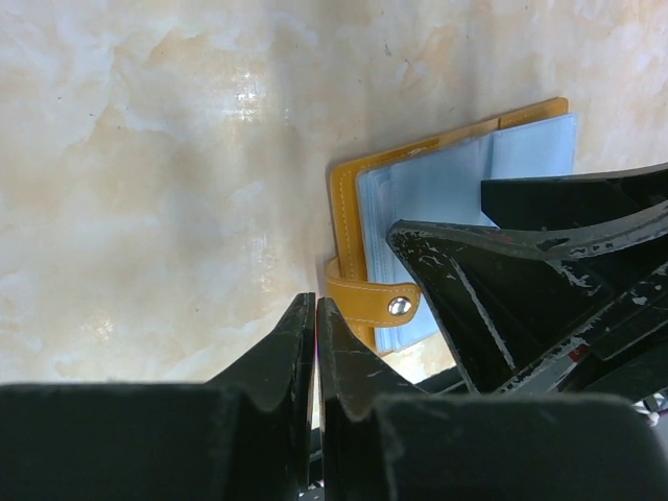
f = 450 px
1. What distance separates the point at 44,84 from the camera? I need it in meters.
I'd estimate 0.128 m.
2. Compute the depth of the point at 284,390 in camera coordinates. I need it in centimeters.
It's about 7.2 cm away.
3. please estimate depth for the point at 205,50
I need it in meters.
Close to 0.149 m.
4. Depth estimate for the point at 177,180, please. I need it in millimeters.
Its depth is about 157 mm.
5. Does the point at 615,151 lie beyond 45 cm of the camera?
No.
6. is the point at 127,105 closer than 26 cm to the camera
Yes.
